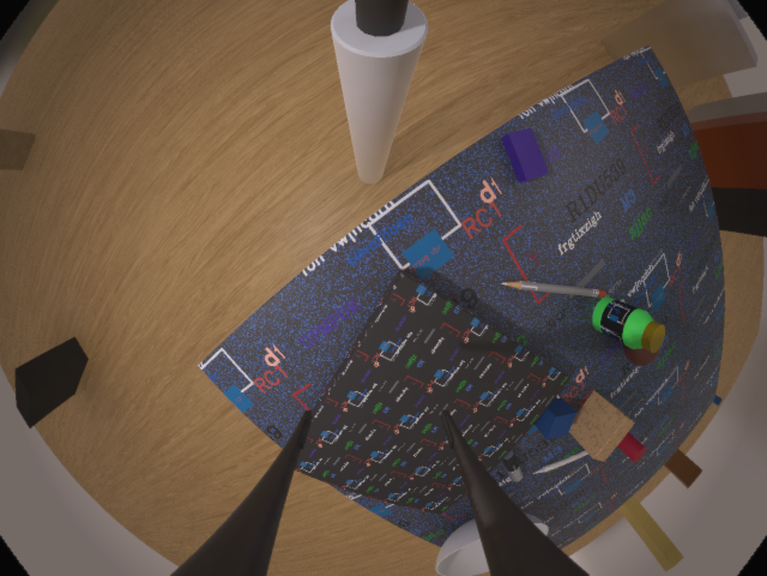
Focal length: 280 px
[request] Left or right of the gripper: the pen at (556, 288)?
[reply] Right
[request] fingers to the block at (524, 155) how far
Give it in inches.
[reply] ~9.4 in
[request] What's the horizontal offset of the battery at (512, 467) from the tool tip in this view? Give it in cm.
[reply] 17.3 cm to the right
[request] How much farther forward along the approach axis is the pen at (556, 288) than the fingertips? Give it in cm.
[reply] ~12.8 cm
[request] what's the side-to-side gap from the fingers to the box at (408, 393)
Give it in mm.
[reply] 28 mm to the right
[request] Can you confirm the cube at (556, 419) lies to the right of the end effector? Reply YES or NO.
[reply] YES
